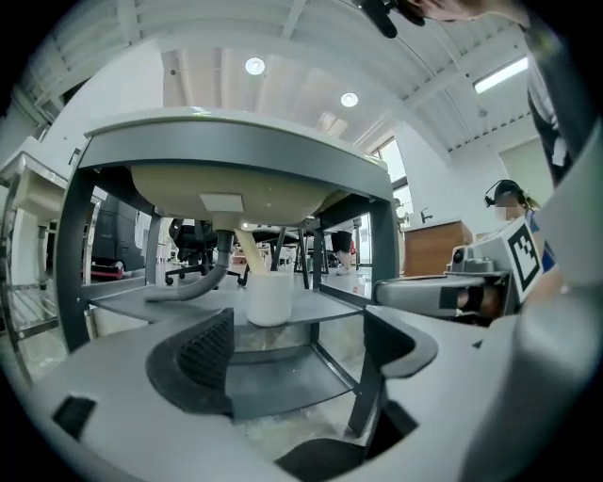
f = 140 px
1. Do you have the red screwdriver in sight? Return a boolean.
False
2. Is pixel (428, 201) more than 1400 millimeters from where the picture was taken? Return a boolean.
True
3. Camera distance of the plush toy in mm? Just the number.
Not in the image.
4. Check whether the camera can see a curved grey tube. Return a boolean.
True
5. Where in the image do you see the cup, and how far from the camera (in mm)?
(270, 297), 228 millimeters
